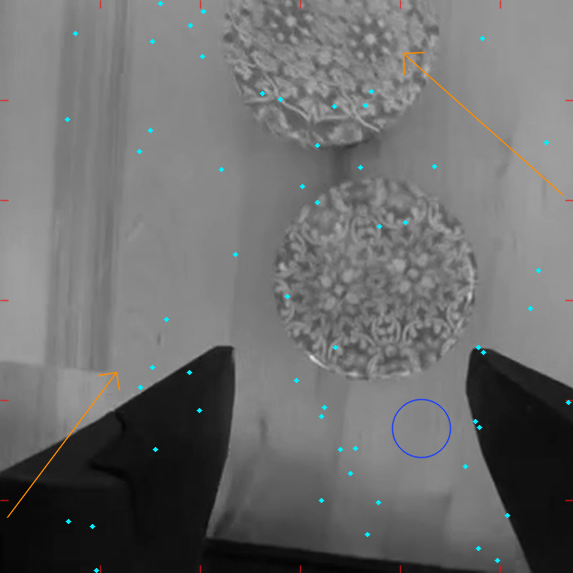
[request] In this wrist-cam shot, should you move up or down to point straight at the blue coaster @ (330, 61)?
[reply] Up.
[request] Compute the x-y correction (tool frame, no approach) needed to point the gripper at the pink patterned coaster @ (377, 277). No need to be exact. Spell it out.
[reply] Right one centimetre / up zero centimetres.
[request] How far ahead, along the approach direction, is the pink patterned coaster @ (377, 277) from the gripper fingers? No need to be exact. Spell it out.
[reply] Five centimetres.
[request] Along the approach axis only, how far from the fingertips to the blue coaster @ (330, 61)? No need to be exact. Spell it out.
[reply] Six centimetres.
